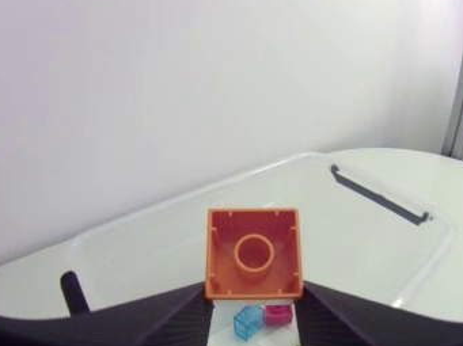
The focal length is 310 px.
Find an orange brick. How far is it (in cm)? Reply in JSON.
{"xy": [254, 254], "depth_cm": 11.0}
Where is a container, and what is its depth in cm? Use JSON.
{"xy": [144, 232], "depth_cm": 24.0}
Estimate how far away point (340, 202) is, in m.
0.33
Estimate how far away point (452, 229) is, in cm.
22.1
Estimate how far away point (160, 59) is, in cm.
43.7
